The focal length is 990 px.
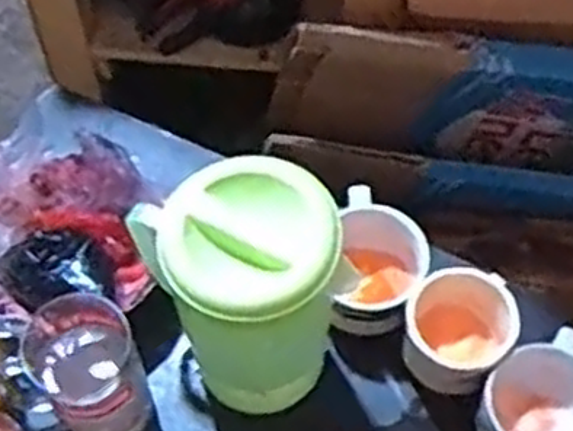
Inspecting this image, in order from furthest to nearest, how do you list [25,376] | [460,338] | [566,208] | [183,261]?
1. [566,208]
2. [460,338]
3. [25,376]
4. [183,261]

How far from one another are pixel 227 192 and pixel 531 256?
1.423 ft

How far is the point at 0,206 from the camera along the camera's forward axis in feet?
2.578

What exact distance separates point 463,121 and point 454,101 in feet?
0.190

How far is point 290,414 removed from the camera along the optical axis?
0.749 m

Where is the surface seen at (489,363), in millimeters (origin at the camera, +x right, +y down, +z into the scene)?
(143, 105, 698)

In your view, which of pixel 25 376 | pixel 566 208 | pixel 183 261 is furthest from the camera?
pixel 566 208

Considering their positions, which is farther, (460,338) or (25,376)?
(460,338)

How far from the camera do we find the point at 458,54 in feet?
2.616

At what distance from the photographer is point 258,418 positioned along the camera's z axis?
0.751m

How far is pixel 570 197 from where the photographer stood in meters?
0.903

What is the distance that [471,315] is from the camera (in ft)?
2.483

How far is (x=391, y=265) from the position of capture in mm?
789

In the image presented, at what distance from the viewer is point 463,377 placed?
706 millimetres

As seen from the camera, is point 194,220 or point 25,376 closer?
point 194,220

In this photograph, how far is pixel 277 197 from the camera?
601 mm

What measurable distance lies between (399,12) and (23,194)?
1.153 ft

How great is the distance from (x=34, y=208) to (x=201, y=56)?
24.5 centimetres

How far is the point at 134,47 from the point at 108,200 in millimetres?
199

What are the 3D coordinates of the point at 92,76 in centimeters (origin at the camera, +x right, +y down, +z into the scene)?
(-19.5, -13.9, 99.3)

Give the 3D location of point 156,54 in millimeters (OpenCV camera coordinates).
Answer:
(-125, -154, 953)

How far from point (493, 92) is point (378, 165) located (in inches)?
4.52
